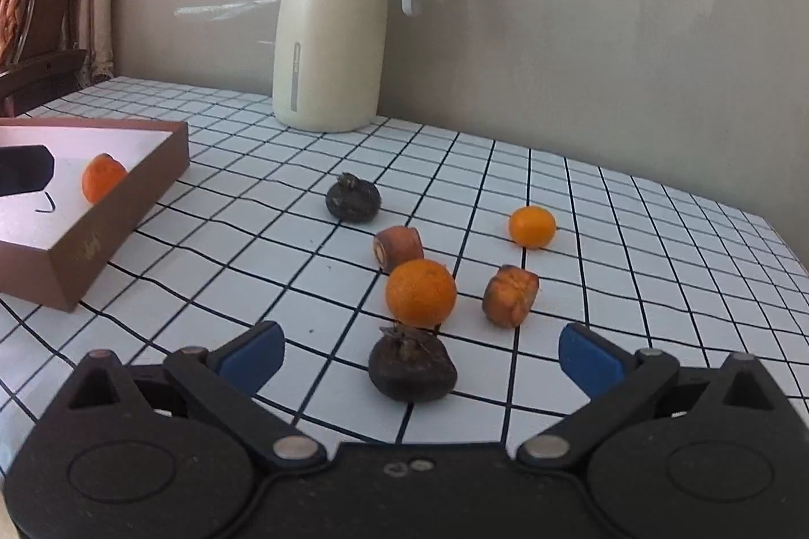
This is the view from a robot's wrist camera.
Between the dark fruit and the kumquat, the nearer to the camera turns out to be the dark fruit.
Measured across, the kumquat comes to 0.039 m.
